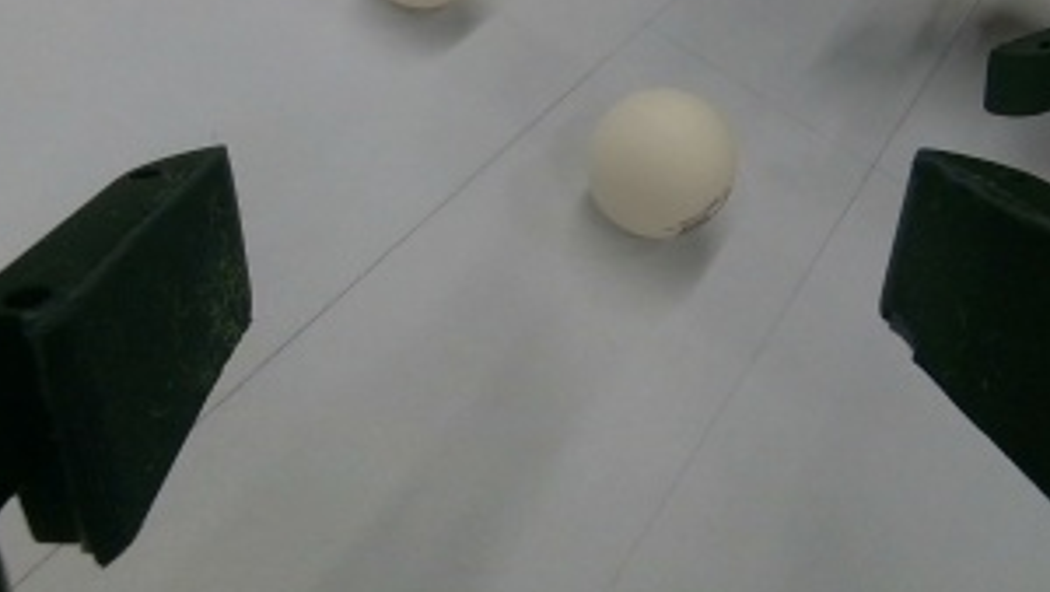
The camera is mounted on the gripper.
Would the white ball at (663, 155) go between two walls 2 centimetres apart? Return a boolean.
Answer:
False
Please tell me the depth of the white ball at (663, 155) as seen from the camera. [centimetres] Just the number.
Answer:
18.9
